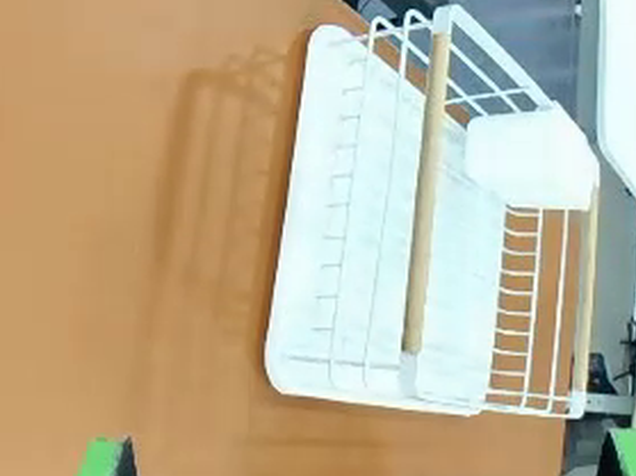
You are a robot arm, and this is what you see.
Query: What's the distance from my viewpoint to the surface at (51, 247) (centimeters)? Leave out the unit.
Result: 47.3
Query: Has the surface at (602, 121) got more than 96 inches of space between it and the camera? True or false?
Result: False
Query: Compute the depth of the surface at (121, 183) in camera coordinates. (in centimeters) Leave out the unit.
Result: 51.9
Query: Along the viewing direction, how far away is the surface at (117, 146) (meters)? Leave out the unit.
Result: 0.514
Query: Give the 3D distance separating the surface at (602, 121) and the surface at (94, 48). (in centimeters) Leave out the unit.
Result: 97.0
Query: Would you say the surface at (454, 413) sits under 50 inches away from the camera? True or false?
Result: True
